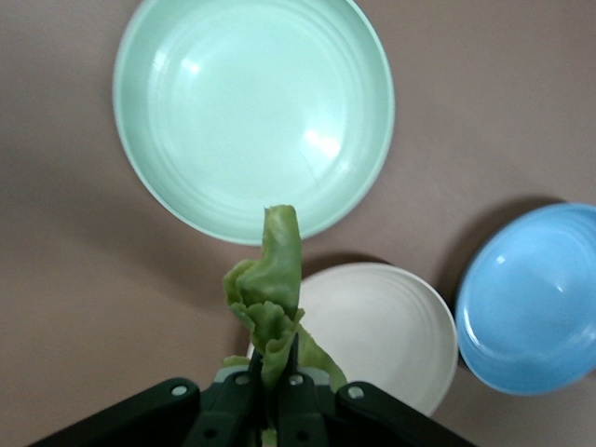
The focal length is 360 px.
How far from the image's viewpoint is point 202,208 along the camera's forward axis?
0.276 m

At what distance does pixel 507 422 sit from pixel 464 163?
301mm

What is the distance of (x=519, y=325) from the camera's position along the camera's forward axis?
1.202 feet

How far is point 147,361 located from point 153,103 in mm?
215

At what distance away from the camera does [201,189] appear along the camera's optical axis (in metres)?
0.278

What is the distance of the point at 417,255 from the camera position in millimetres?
333

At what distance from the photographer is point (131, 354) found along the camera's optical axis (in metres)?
0.309

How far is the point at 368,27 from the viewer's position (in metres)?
0.256

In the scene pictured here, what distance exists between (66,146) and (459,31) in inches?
12.50

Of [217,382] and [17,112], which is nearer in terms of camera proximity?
[217,382]

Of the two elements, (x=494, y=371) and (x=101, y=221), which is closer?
(x=101, y=221)

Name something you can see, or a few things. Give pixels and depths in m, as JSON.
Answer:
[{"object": "blue plate", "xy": [535, 298], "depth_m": 0.362}, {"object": "green lettuce leaf", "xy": [270, 298], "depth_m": 0.129}, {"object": "beige-pink plate", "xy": [382, 326], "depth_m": 0.340}]

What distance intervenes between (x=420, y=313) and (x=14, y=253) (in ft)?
1.120

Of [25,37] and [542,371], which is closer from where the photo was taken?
[25,37]

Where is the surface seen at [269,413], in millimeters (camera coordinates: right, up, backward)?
(-10, -61, -119)

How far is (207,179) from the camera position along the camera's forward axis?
27.8cm

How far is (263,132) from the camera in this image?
27.8 centimetres

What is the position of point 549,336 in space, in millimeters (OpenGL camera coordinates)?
(260, -114, -374)
